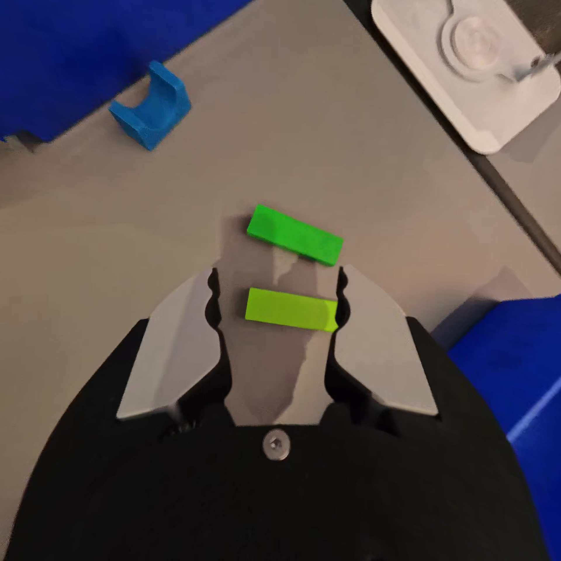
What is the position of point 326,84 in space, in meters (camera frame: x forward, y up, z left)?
(0.256, 0.213, -0.050)

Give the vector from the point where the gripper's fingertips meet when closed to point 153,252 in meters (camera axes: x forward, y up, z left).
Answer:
(0.074, 0.020, 0.117)

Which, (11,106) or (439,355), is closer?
(439,355)

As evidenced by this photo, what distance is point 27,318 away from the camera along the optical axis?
0.659ft

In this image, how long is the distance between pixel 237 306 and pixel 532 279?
0.336m

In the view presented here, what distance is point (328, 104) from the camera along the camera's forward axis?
0.835 ft

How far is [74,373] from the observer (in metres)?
0.203

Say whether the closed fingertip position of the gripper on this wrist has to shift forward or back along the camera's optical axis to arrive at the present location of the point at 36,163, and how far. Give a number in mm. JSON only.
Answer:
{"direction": "forward", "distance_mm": 66}

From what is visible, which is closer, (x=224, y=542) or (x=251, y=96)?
(x=224, y=542)

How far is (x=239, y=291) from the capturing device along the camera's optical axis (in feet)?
0.745

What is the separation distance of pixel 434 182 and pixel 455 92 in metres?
0.112

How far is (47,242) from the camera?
0.208 metres

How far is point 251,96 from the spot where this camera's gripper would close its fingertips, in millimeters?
211

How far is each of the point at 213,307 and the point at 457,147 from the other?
13.13 inches

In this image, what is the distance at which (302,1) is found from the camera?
259 millimetres

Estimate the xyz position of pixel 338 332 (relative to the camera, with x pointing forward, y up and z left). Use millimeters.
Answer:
(84, -18, -21)

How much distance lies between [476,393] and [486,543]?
3.5cm

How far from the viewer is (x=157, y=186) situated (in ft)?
0.736

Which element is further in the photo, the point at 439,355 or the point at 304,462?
the point at 439,355

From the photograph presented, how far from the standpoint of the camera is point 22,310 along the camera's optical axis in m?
0.201

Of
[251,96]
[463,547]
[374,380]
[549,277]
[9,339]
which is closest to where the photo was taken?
[463,547]

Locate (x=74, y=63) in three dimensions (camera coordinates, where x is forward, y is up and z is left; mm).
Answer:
(180, 166, 157)

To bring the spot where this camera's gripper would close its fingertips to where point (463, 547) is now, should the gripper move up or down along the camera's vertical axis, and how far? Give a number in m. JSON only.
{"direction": "down", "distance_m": 0.050}

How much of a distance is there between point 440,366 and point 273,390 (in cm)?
18.0

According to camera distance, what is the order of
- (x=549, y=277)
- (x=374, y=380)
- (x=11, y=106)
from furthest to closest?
(x=549, y=277)
(x=11, y=106)
(x=374, y=380)

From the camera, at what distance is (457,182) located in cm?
26.8

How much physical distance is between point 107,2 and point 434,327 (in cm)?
38.4
